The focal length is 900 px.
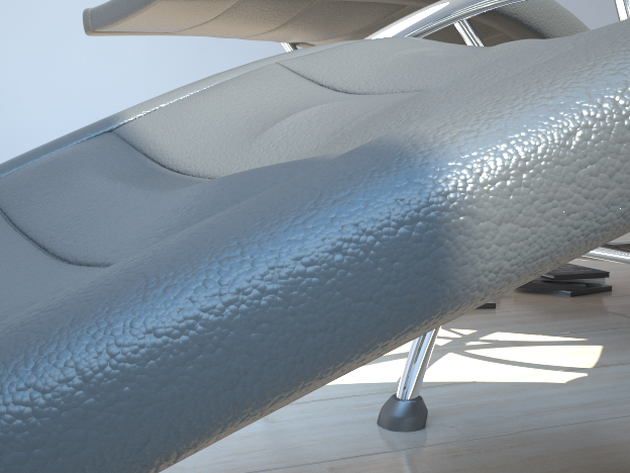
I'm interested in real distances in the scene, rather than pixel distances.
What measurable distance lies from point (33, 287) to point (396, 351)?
1543mm

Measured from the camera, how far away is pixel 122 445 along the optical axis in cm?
25

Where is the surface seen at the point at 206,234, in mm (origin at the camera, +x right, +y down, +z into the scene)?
(-35, 0, 287)

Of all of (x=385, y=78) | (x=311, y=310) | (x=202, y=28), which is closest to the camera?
(x=311, y=310)

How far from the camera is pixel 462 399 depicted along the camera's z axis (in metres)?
1.54

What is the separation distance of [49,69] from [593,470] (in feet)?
17.0

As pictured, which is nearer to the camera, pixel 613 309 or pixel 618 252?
pixel 618 252

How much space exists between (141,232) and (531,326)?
186 cm

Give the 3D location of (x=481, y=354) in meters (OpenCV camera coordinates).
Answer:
(0.33, 0.24, 1.85)

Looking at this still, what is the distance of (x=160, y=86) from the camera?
6090 mm

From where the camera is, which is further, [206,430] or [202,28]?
[202,28]

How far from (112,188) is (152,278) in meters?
0.31

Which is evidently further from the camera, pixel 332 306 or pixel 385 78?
pixel 385 78

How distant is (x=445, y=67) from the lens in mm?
674

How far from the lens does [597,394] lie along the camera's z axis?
5.22 feet

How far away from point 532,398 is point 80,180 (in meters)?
1.11

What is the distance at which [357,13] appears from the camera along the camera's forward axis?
149cm

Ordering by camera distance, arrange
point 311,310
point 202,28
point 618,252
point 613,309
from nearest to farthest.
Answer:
1. point 311,310
2. point 618,252
3. point 202,28
4. point 613,309

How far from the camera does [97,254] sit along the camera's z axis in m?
0.39

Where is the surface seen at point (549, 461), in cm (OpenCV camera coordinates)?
(32, 31, 127)

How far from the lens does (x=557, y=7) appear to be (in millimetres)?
1480

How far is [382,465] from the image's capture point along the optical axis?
4.04 ft

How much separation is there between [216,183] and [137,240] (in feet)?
0.15
